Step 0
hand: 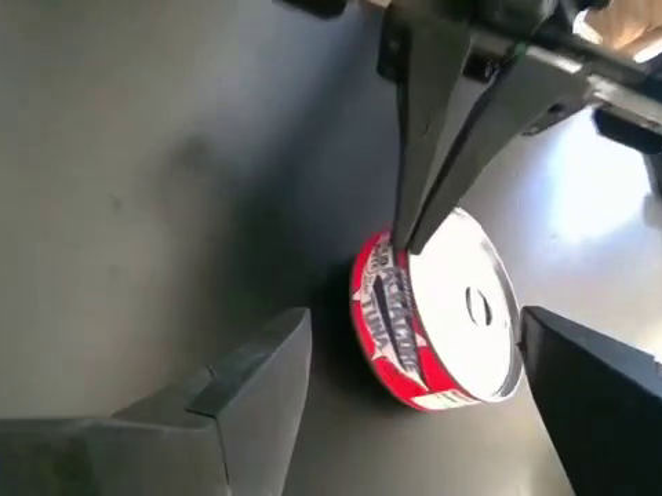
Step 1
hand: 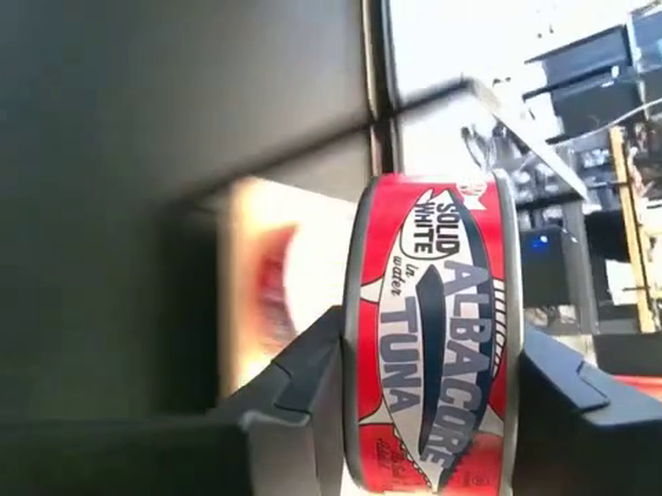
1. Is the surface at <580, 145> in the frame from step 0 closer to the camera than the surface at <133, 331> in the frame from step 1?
No
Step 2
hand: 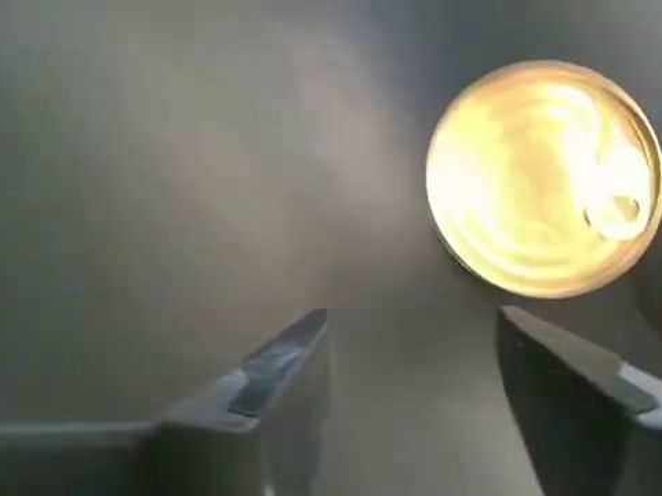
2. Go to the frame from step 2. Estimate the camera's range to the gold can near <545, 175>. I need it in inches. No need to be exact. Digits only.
6
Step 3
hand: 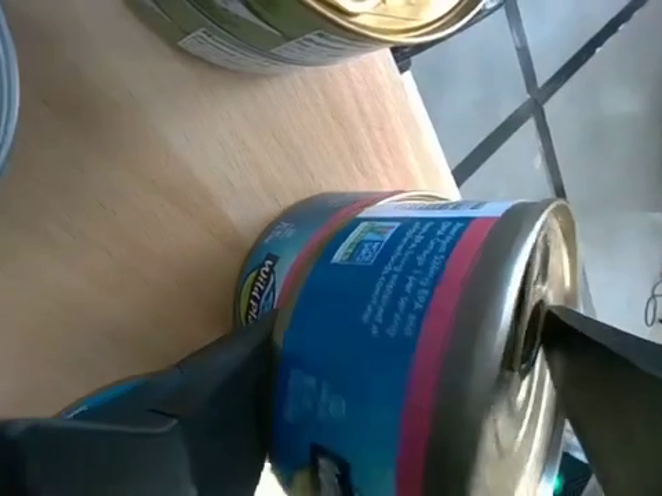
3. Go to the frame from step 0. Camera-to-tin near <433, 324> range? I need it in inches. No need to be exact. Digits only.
6
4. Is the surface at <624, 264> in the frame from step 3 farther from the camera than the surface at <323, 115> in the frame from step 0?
Yes
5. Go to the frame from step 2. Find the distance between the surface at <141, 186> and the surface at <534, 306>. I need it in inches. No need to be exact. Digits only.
8
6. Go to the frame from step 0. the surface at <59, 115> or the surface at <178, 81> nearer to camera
surface at <59, 115>
